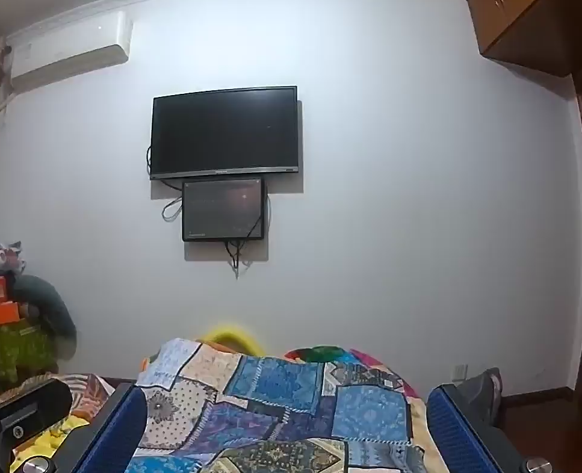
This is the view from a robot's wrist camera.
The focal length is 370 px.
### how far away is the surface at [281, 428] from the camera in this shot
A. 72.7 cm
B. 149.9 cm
A. 72.7 cm

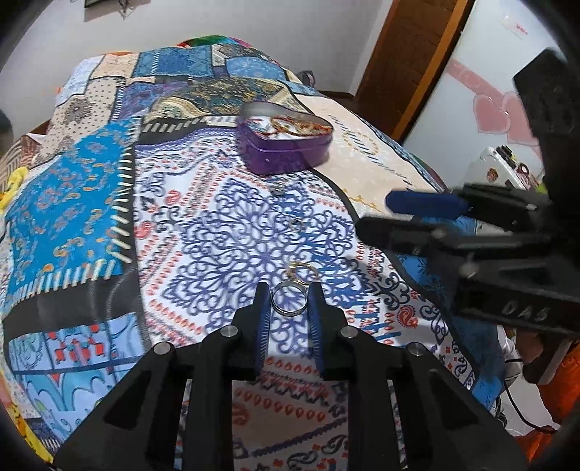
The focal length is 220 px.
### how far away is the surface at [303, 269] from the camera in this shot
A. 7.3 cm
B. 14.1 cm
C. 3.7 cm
B. 14.1 cm

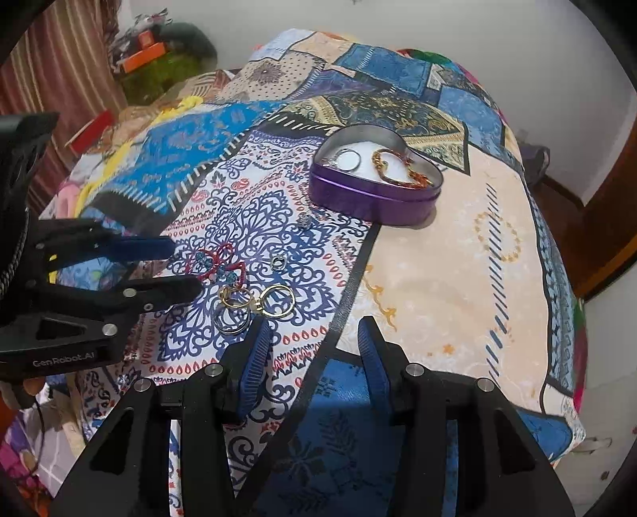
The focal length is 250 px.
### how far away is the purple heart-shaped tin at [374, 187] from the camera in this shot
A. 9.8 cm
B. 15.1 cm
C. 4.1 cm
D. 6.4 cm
B. 15.1 cm

